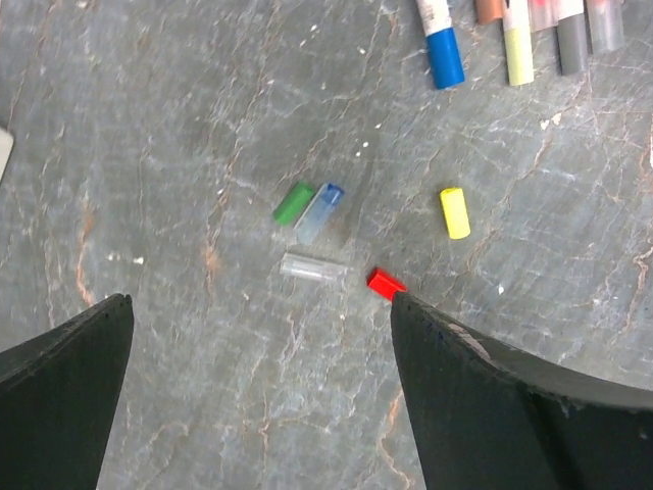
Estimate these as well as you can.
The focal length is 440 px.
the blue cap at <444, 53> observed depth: 9.7 in
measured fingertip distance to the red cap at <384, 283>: 6.6 in
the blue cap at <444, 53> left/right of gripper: Right
